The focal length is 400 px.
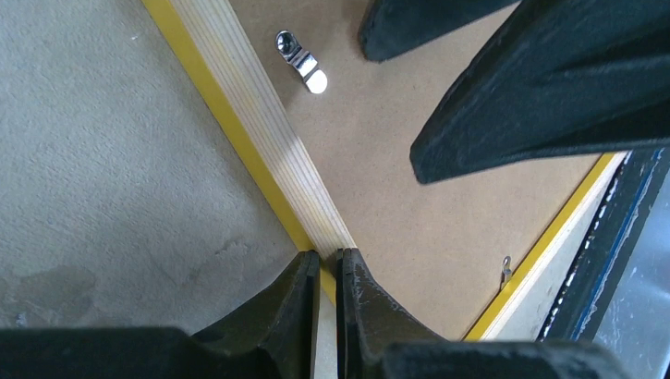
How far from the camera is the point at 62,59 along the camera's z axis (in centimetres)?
10.4

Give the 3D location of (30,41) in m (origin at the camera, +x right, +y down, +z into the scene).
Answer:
(-0.074, -0.036, 0.100)

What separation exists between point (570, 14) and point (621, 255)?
42.7cm

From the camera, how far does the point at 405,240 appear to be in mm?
188

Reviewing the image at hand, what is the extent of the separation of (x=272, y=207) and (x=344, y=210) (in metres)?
0.03

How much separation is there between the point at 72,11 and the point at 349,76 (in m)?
0.09

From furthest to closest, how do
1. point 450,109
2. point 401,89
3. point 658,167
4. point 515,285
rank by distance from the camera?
1. point 658,167
2. point 515,285
3. point 401,89
4. point 450,109

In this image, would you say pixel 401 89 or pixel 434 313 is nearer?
pixel 401 89

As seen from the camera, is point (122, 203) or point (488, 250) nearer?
point (122, 203)

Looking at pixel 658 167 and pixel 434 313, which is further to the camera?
pixel 658 167

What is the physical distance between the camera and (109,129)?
0.371ft

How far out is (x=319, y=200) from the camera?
13.9 cm

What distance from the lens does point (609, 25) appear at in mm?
74

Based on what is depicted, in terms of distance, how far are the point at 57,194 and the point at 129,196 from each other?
0.057 feet

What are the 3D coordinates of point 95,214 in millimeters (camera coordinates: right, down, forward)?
(-68, 7, 115)

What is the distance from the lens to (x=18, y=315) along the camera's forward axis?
10.9 cm

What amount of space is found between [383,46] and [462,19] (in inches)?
1.16

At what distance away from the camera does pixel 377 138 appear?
0.551 ft

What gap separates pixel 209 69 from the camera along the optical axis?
0.367 feet

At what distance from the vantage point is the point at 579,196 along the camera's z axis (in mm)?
280

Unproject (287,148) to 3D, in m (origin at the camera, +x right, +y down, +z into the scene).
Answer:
(-0.015, -0.013, 0.129)

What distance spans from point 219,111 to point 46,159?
4.7 cm

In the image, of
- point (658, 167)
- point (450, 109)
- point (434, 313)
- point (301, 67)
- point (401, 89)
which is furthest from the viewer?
point (658, 167)
